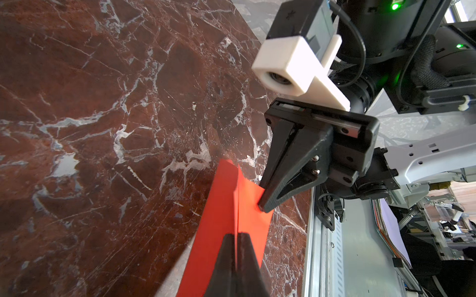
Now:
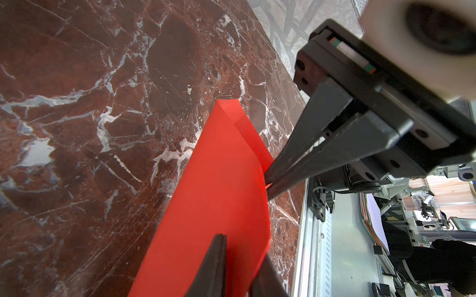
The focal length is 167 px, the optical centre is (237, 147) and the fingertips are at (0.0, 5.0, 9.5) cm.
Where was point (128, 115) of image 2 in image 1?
[140, 131]
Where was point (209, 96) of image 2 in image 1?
[212, 111]
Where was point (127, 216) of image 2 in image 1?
[139, 221]
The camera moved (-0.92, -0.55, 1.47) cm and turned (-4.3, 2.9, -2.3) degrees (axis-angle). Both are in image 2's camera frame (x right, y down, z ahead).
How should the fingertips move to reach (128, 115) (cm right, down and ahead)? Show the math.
Match in image 1: (140, 131)
Lens distortion: small
With the camera's turn undone = (140, 131) rotated by (4.3, -2.9, 2.3) degrees = (128, 113)
Parallax in y = 113 - 115 = -2 px, too small to triangulate
Depth by eye: about 16.8 cm
Right of the camera: about -11.0 cm
Down from the camera: about -3.0 cm
From the fingertips = (right, down, depth) - fingertips = (-11.0, -3.0, 16.8) - (0.0, 5.0, 9.5) = (-11.0, -8.0, 7.3) cm
Between the fingers? no
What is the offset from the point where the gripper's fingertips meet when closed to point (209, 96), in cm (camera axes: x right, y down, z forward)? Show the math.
Match in image 1: (212, 111)
Lens distortion: small
With the camera's turn undone = (212, 111) rotated by (4.3, -2.9, 2.3) degrees = (204, 96)
Parallax in x = 204 - 209 = -5 px, too small to triangulate
Depth by eye: about 25.7 cm
Right of the camera: about -4.3 cm
Down from the camera: about -7.4 cm
From the fingertips = (right, down, depth) - fingertips = (-4.3, -7.4, 25.7) - (0.0, 5.0, 9.5) = (-4.3, -12.4, 16.2) cm
Between the fingers? no
